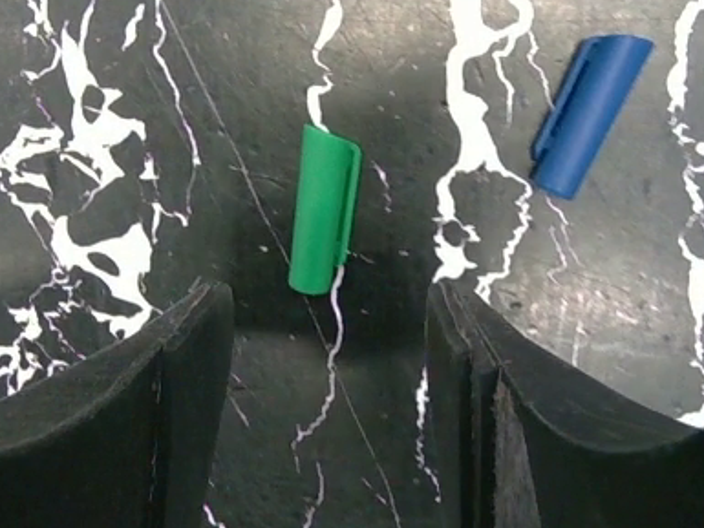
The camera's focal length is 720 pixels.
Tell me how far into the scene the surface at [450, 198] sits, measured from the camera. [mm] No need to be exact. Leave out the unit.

184

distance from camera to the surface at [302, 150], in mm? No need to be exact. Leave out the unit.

177

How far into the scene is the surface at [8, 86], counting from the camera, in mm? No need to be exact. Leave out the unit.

186

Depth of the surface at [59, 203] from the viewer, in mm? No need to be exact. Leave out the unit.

193

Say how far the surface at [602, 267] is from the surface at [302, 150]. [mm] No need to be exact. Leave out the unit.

83

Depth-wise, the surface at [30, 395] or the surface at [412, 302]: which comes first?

surface at [30, 395]

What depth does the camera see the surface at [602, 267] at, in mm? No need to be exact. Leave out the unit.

186

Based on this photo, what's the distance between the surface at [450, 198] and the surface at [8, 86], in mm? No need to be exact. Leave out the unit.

119

